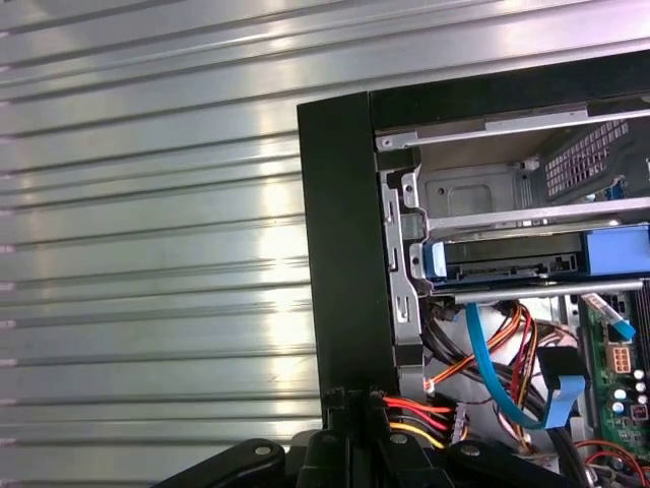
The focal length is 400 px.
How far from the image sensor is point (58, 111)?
42.7 centimetres

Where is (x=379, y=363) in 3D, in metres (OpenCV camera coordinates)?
(0.025, 0.053, 0.186)

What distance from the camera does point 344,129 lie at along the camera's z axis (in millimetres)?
194

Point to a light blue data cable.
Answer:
(488, 367)

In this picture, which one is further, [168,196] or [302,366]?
[168,196]

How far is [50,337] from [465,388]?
16.29 inches

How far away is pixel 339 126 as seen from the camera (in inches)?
7.68

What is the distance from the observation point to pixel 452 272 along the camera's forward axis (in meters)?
0.202

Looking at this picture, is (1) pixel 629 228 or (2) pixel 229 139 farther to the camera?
(2) pixel 229 139

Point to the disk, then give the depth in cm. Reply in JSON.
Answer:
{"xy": [508, 266], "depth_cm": 19.8}

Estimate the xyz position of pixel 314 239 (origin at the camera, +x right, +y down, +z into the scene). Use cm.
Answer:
(-0.5, -0.5, 19.4)

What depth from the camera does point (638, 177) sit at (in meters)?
0.209

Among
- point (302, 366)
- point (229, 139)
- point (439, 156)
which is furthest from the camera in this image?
point (229, 139)

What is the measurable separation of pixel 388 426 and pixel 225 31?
1.333 feet

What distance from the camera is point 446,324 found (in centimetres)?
34.1

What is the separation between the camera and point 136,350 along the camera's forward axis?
0.398 metres

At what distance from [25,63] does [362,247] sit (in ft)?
1.546

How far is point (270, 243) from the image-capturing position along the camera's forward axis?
15.05 inches

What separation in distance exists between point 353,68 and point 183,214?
0.710ft
